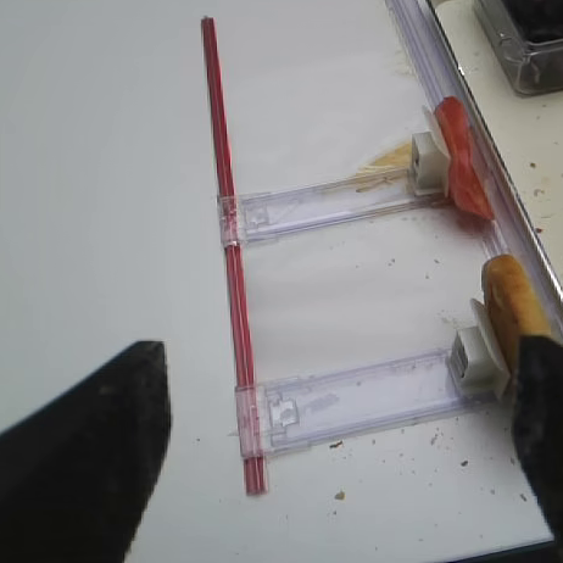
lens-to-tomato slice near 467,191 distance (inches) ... 14.2
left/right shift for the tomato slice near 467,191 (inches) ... 3.1 right
